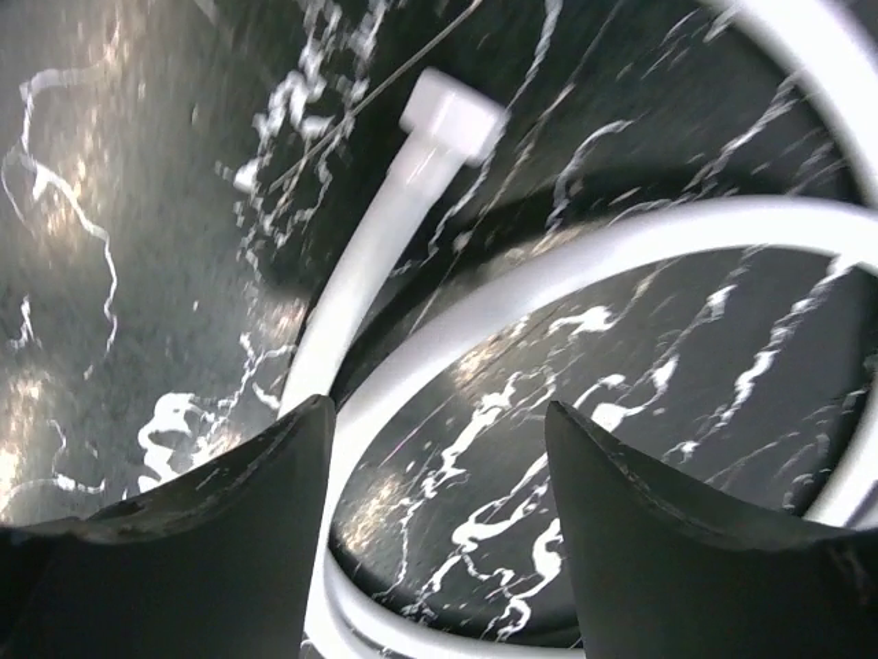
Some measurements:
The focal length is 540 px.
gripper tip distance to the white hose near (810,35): 142 millimeters
